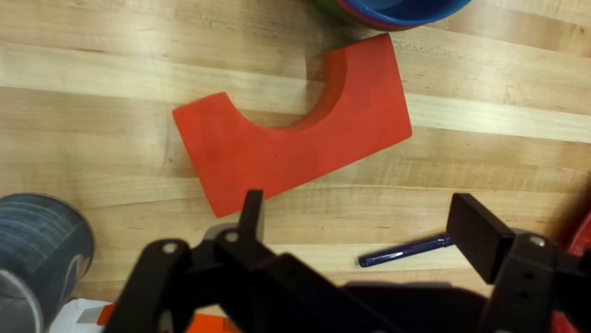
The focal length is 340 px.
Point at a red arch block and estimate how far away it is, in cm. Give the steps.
Location: (295, 155)
Edge pixels: (193, 165), (402, 86)
Size in the image = sqrt((402 - 193)**2 + (165 - 86)**2) = 223 px
Real size ~ 14.9 cm
Depth = focal length * real size / size in the image = 340 * 14.9 / 223 = 22.7 cm
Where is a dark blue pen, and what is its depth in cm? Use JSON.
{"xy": [401, 250], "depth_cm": 30.3}
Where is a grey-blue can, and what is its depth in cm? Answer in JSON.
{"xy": [42, 245], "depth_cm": 17.9}
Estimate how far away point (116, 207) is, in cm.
23.5
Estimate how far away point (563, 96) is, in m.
0.325
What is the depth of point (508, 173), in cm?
32.8
